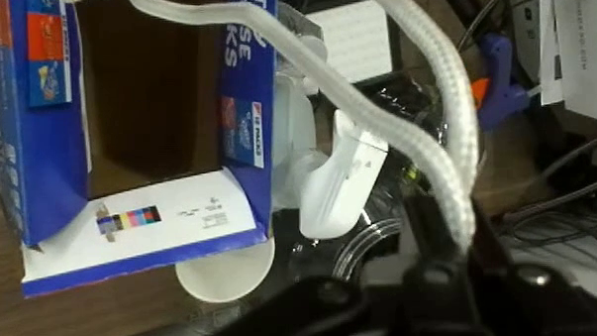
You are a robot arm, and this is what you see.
Operator: What distance separates the spot at [329, 188] from the camera? Report lengths in millimeters. Return JSON.
Robot: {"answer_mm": 505}
Operator: Estimate the distance between the camera and the spot at [437, 230]. Report lengths in millimeters. Return JSON.
Robot: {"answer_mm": 150}
Operator: Camera-wise, the spot at [38, 174] or the spot at [475, 87], which is closer? Return JSON.
Robot: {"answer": "spot at [38, 174]"}
Operator: i need the depth for the spot at [308, 145]
Report lengths in millimeters. Return JSON.
Robot: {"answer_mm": 606}
Operator: How distant is the spot at [308, 145] from the spot at [38, 174]? Report lengths in millimeters. Return JSON.
Robot: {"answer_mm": 235}
Operator: Estimate the real-world distance between the spot at [437, 230] and the spot at [329, 188]. Report lengths in millimeters. Return JSON.
Robot: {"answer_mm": 355}
Operator: Report the depth value at the spot at [131, 26]. Report lengths in millimeters. Return JSON.
Robot: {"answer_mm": 650}
Operator: For this image, determine the depth of the spot at [135, 320]. Report lengths in millimeters. Return JSON.
Robot: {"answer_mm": 743}
